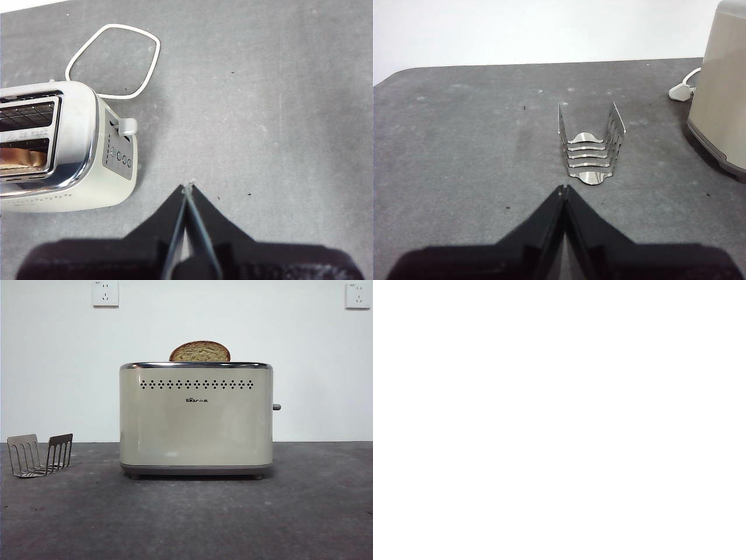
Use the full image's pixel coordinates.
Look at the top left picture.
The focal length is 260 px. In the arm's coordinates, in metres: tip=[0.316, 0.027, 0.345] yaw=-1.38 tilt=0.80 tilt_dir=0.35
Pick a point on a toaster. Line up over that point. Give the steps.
Toaster: at (59, 146)
Spot straight below the gripper: (221, 234)
Error right in the image ≈ -0.188 m
Error up in the image ≈ 0.092 m
Image right, in the arm's axes = (cos(yaw), sin(yaw)) = (cos(-1.38), sin(-1.38)) = (0.190, -0.982)
Image up, in the arm's axes = (-sin(yaw), cos(yaw)) = (0.982, 0.190)
Move = error right · image right + error up · image up = -0.188 · (0.190, -0.982) + 0.092 · (0.982, 0.190) = (0.055, 0.202) m
New position = tip + move = (0.316, 0.027) + (0.055, 0.202) = (0.371, 0.229) m
Distance to move = √(0.055² + 0.202²) = 0.209 m
Lined up already (within 0.02 m)? 0.209 ≥ 0.02, so no
